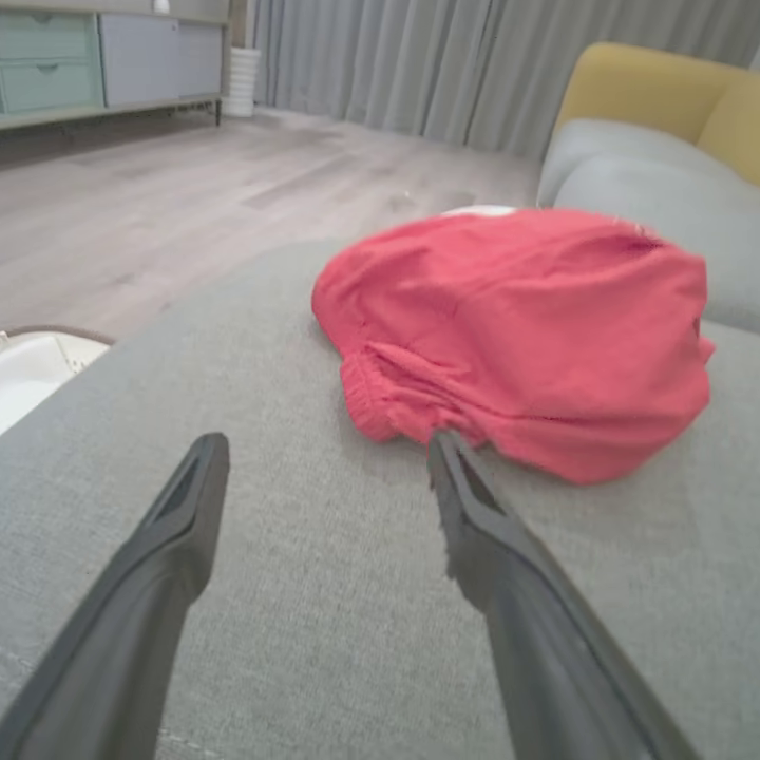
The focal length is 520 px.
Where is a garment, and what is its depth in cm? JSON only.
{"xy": [510, 323], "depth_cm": 23.7}
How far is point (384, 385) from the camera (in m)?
0.249
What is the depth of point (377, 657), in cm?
18.4
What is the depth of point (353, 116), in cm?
357.4
